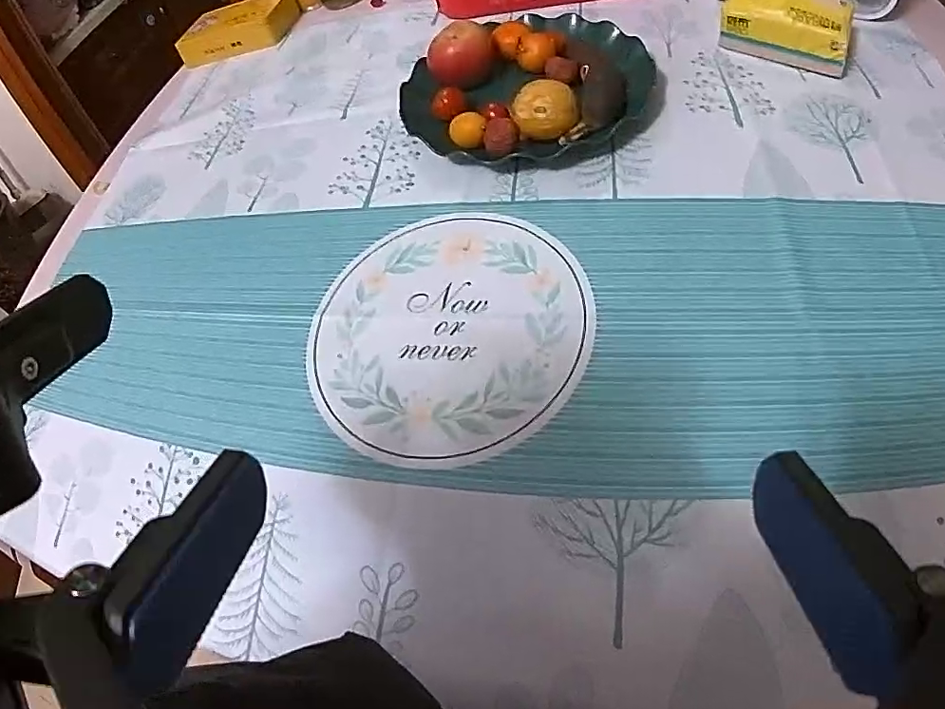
Query: Toward which side of the frame must the yellow tissue box at (256, 24) be moved to get to the yellow fruit at (546, 109)? Say left or right.
Result: Right.
Query: Toward which side of the frame must the yellow tissue box at (256, 24) be moved to get to the dark green plate at (626, 49)? Say left or right.
Result: Right.
Query: Estimate the width of the yellow fruit at (546, 109): is it above 9 centimeters?
Result: No.
Query: To reach the yellow fruit at (546, 109), which is stationary, would the yellow tissue box at (256, 24) move closer to the camera or farther from the camera?
Result: Closer.
